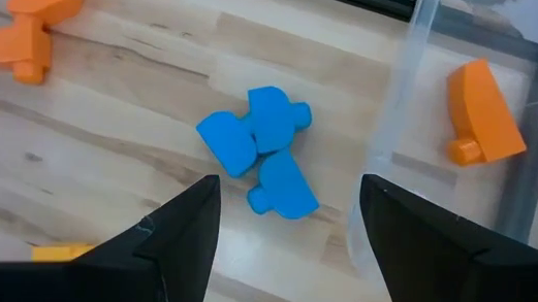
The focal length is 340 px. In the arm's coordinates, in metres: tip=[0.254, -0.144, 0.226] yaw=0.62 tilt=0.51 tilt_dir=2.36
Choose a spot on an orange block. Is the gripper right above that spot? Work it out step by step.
Orange block: pixel (480, 111)
Where the gripper would land: (299, 186)
Offset right in the picture: about 0.172 m
Offset up in the picture: about 0.070 m
Picture right, in the arm's axes = (cos(yaw), sin(yaw)) = (cos(0.62), sin(0.62)) = (0.814, 0.581)
Picture up, in the arm's axes = (-sin(yaw), cos(yaw)) = (-0.581, 0.814)
Move = offset right * picture right + offset up * picture up = 0.172 * (0.814, 0.581) + 0.070 * (-0.581, 0.814) = (0.099, 0.157) m
New position = tip + move = (0.254, -0.144) + (0.099, 0.157) = (0.353, 0.013) m
Distance to move = sqrt(0.099^2 + 0.157^2) = 0.186 m
Lined up (within 0.02 m)? 0.186 >= 0.02, so no
